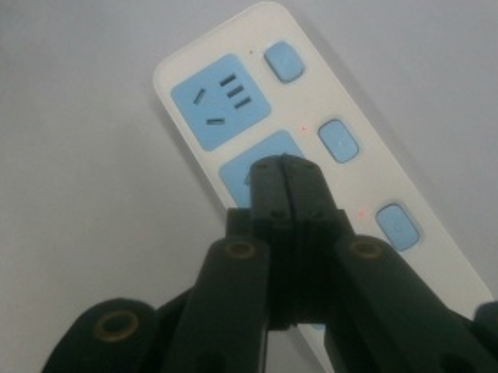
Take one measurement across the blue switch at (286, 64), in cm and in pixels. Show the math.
Actual size ≈ 1.9 cm
Opposite edges: (274, 44), (295, 78)
Size in pixels = √((295 − 274)² + (78 − 44)²) = 40 px
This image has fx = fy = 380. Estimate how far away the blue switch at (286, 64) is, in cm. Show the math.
Depth = focal length × actual size / size in pixels = 380 × 1.9 / 40 = 18.1 cm
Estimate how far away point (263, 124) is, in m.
0.164
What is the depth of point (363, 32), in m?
0.199
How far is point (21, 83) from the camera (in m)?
0.209
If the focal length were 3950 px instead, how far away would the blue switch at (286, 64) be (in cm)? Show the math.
Depth = focal length × actual size / size in pixels = 3950 × 1.9 / 40 = 187.6 cm
